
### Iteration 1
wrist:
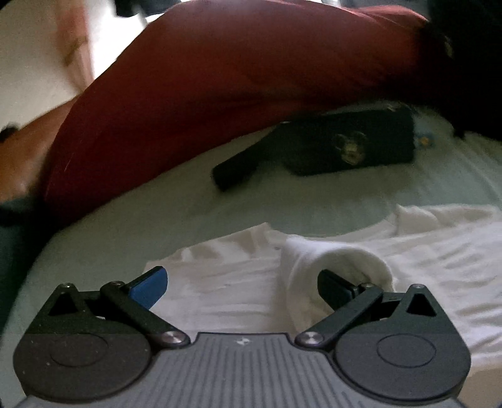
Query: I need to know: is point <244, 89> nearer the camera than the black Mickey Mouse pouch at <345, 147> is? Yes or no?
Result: No.
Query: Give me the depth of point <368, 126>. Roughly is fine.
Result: About 10 inches from the camera.
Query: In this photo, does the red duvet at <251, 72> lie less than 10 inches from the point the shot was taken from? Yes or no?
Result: No.

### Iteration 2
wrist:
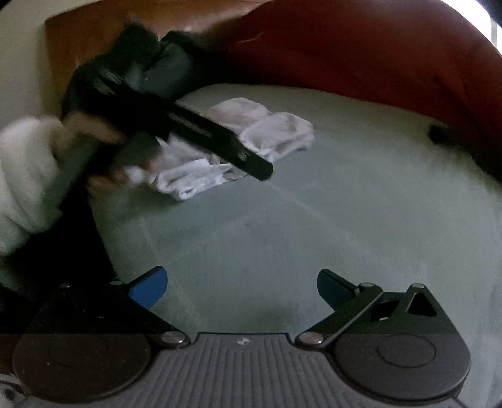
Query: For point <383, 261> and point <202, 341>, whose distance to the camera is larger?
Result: Point <383, 261>.
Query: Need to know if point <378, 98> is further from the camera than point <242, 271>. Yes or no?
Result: Yes.
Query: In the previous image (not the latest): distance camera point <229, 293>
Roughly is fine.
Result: It's roughly 8 inches from the lens.
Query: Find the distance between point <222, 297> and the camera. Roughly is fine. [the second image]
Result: Maybe 7 inches.
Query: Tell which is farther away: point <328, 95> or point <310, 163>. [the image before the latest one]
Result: Point <328, 95> is further.
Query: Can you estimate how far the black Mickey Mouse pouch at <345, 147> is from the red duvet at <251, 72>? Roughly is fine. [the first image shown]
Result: Close to 12 inches.
